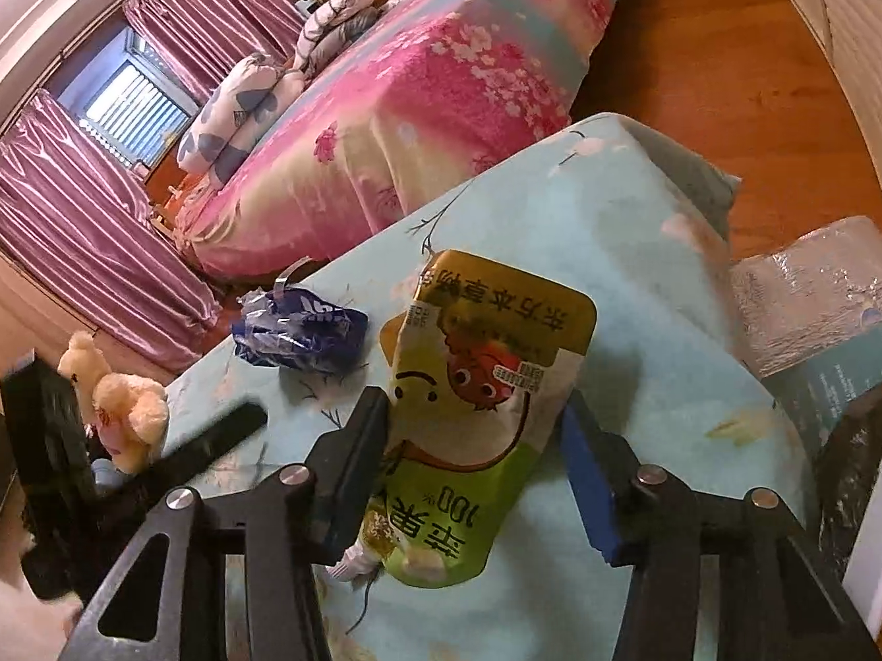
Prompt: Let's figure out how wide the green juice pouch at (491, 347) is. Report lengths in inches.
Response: 2

